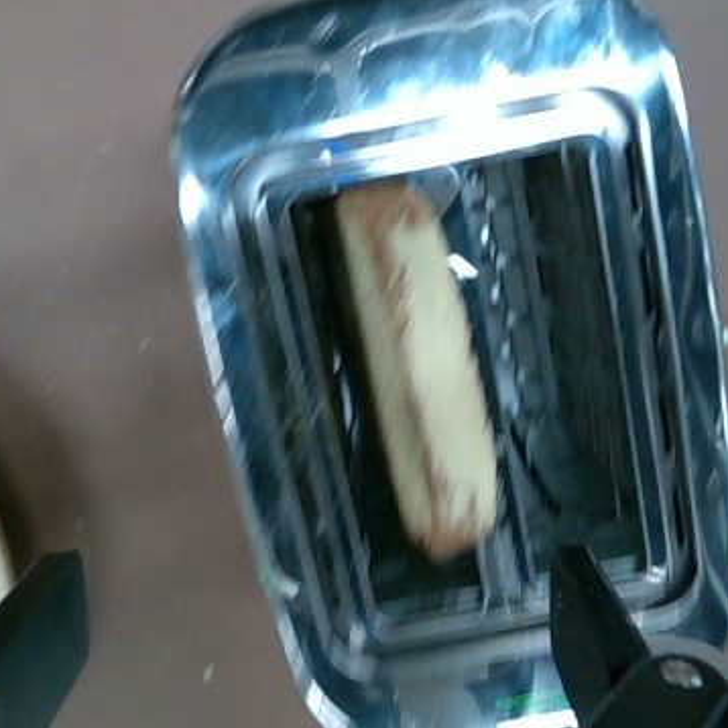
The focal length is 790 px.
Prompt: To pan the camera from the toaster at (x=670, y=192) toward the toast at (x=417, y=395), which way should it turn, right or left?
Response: left

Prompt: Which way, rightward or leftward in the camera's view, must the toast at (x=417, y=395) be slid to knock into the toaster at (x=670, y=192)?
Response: rightward

